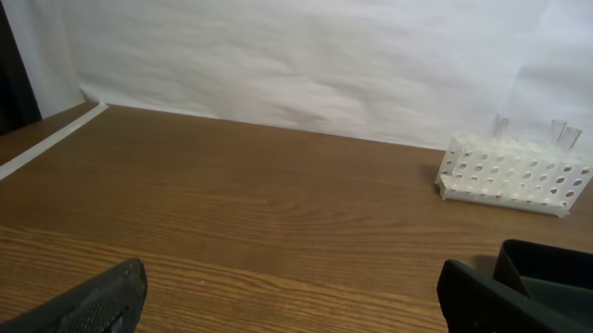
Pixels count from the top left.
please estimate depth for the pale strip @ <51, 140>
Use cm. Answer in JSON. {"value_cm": 51.8}
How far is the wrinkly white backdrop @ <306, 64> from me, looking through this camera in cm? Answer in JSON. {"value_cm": 56.1}
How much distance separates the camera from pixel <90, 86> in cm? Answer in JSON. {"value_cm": 64.8}
